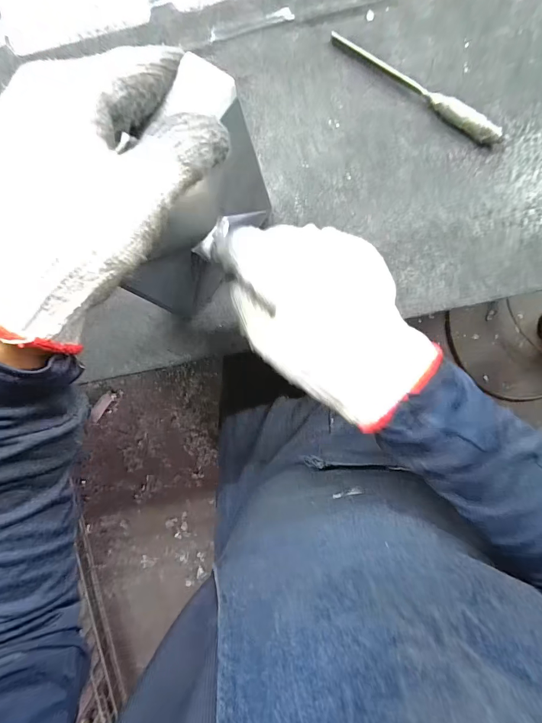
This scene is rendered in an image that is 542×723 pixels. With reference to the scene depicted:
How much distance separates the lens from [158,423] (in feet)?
3.48

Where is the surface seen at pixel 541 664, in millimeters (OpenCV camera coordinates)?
(103, 116, 133)

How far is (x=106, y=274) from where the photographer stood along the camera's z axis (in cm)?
16.5

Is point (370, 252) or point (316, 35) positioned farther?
point (316, 35)

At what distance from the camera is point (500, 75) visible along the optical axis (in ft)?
1.06

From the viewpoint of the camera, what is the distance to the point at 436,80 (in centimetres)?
32.1

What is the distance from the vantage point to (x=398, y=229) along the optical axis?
32.6 centimetres

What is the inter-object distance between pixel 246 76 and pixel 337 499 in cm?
38.5

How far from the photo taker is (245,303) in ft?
0.73

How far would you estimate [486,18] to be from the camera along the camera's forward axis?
1.048 ft

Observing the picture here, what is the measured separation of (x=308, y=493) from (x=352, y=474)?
0.167 feet

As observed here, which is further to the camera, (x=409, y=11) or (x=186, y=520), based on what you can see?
(x=186, y=520)

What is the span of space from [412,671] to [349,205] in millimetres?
326

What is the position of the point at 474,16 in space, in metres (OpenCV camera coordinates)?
(0.185, -0.315, 0.318)

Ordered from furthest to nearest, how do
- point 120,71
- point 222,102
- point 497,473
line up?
1. point 497,473
2. point 222,102
3. point 120,71

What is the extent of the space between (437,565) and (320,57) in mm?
417

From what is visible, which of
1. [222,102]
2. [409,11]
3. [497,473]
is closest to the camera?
[222,102]

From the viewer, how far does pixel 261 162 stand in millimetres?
321

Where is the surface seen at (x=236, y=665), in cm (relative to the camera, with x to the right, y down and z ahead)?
(-1.8, 16.4, 18.9)

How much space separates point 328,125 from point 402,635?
376 millimetres

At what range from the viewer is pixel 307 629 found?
0.18m

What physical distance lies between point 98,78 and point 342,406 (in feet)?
0.68
